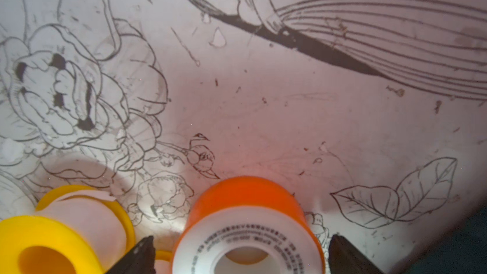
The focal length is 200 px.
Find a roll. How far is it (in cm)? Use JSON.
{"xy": [248, 263], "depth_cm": 11.6}
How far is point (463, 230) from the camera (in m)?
0.112
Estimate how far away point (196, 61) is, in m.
0.093
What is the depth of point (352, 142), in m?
0.102
